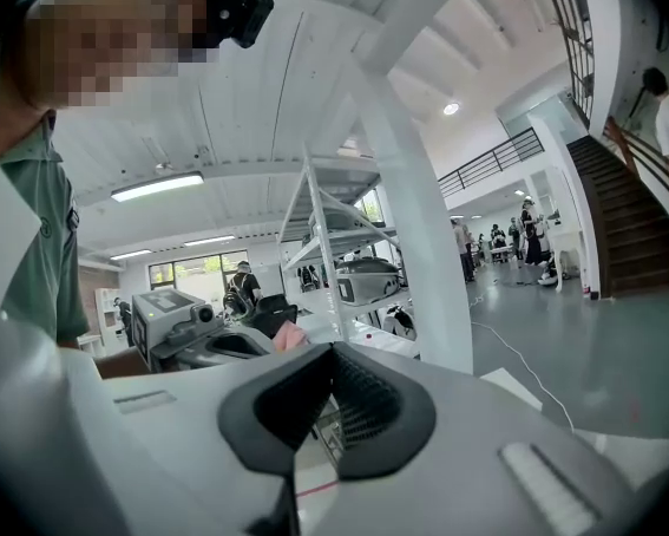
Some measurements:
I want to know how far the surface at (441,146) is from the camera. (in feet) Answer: I'd estimate 15.1ft.
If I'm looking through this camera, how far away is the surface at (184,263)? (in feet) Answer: It's roughly 14.5ft from the lens.
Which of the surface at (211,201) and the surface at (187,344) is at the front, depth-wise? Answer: The surface at (187,344) is nearer.
